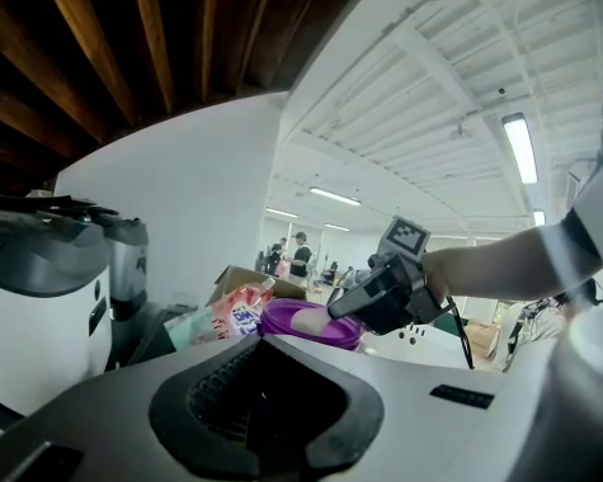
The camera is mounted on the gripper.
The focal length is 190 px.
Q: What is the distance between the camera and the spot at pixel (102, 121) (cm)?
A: The camera is 73.3 centimeters from the spot at pixel (102, 121).
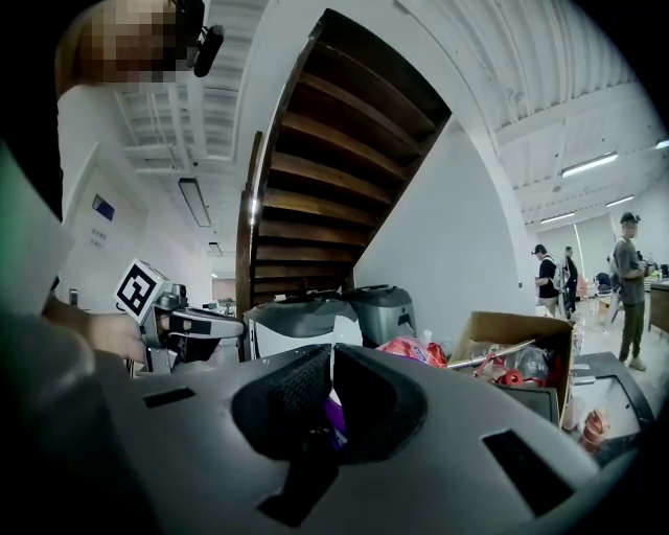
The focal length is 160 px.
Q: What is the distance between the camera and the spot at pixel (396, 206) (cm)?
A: The camera is 149.9 centimeters from the spot at pixel (396, 206).
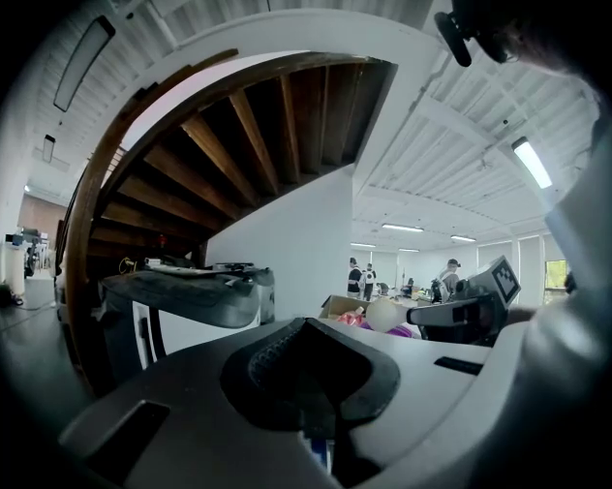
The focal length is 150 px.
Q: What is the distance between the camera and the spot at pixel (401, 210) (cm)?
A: The camera is 291.7 centimeters from the spot at pixel (401, 210).
